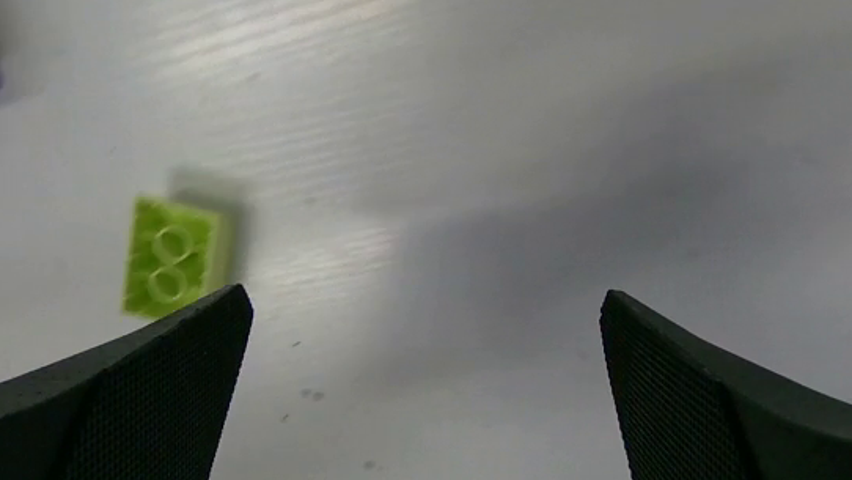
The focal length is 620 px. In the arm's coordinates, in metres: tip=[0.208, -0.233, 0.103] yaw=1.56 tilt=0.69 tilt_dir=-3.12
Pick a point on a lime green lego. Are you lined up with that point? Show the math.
Lime green lego: at (178, 249)
Where the gripper would land if lowered vertically: (442, 225)
Offset right in the picture: about -0.099 m
Offset up in the picture: about -0.008 m
Picture right, in the arm's axes = (cos(yaw), sin(yaw)) = (cos(1.56), sin(1.56)) = (0.011, 1.000)
Picture up, in the arm's axes = (-sin(yaw), cos(yaw)) = (-1.000, 0.011)
Move = offset right * picture right + offset up * picture up = -0.099 * (0.011, 1.000) + (-0.008) * (-1.000, 0.011) = (0.007, -0.099) m
Goal = tip + move = (0.208, -0.233) + (0.007, -0.099) = (0.215, -0.332) m
Distance to move = sqrt(0.007^2 + (-0.099)^2) = 0.099 m
Lined up (within 0.02 m)? 0.099 >= 0.02, so no
